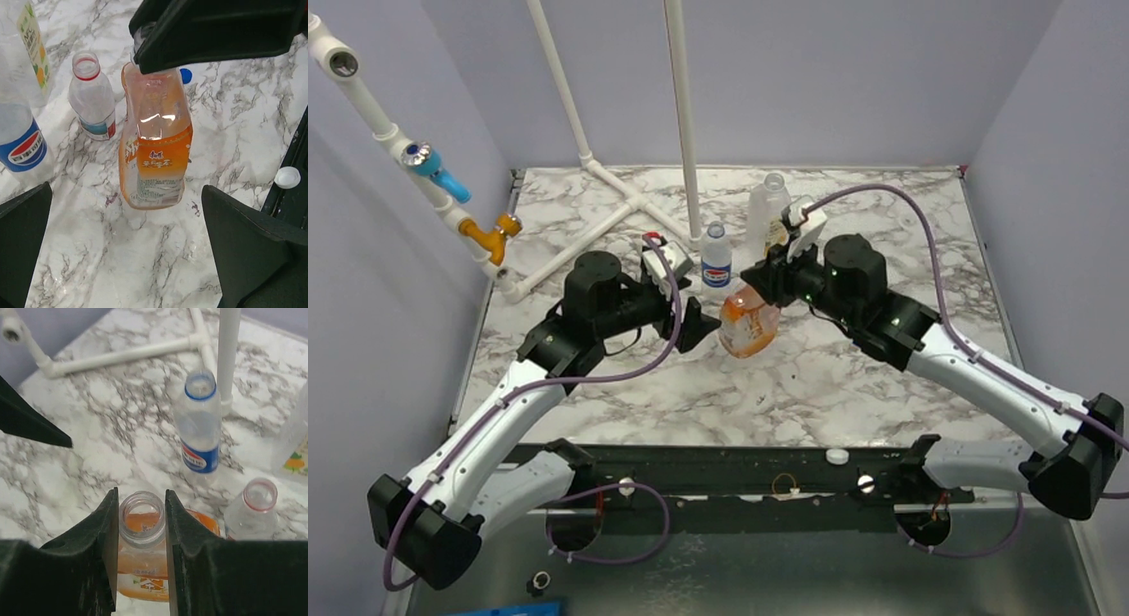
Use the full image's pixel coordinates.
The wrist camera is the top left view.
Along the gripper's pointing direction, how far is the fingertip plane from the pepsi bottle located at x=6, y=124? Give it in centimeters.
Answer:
10.3 centimeters
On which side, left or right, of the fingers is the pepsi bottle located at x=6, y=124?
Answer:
Left
